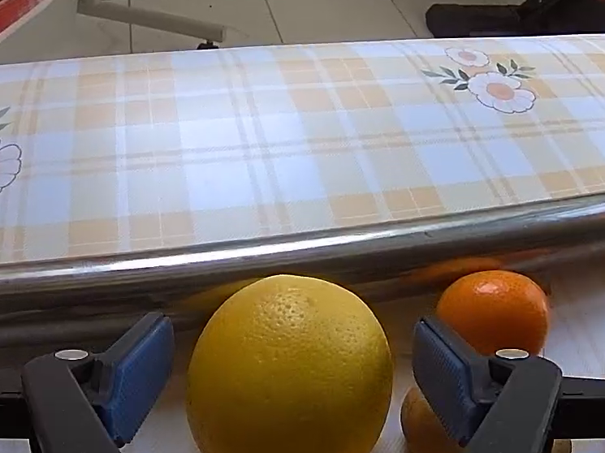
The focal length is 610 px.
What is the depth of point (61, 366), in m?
0.094
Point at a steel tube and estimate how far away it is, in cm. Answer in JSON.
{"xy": [304, 243], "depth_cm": 19.5}
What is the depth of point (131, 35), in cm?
111.4
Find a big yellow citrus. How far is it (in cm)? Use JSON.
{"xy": [290, 386], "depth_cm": 14.0}
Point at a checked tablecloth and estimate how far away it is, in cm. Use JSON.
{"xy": [222, 137], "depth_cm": 27.1}
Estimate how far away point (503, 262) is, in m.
0.210
